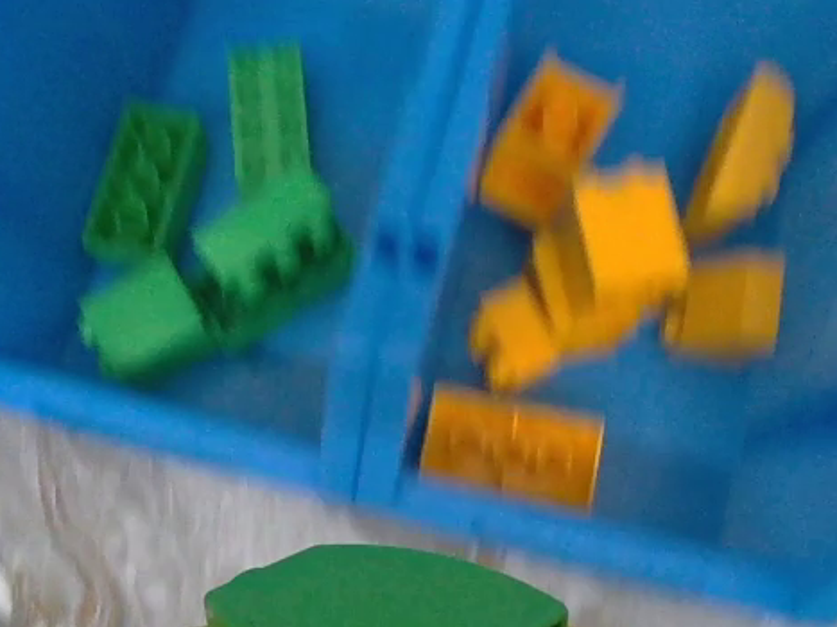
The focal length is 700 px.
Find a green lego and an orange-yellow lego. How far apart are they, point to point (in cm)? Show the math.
Green lego: at (156, 162), depth ≈ 28.4 cm
Orange-yellow lego: at (563, 113), depth ≈ 26.3 cm
Offset in the image plane ≈ 16.1 cm
Depth offset = 28.4 - 26.3 = 2.1 cm
Straight-line distance = √(offset in the image plane² + depth offset²) = √(16.1² + 2.1²) = 16.2 cm
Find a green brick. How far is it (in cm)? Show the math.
Pixel: (267, 92)
Opposite edges: (231, 123), (306, 117)
Apparent size = √((306 - 231)² + (123 - 117)²) = 75 px
Real size ≈ 3.2 cm
Depth = focal length × real size / apparent size = 700 × 3.2 / 75 = 29.9 cm
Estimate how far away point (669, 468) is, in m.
0.276
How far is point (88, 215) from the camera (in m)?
0.280
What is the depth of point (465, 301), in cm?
29.0
